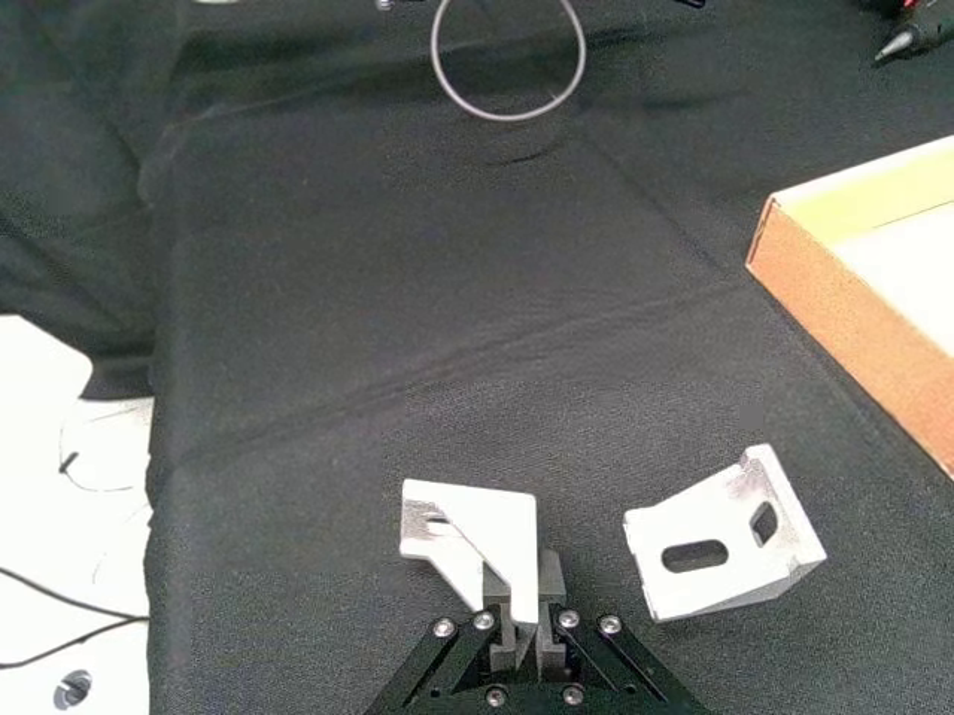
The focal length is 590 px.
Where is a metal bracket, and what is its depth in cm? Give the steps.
Location: (731, 542)
Edges: (643, 583), (799, 504)
Size in pixels = sqrt((799 - 643)^2 + (583 - 504)^2) = 175 px
Actual size: about 5.3 cm
Distance from the camera = focal length * actual size / size in pixels = 590 * 5.3 / 175 = 17.9 cm
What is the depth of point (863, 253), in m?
0.272
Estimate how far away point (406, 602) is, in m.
0.193
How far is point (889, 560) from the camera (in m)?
0.190
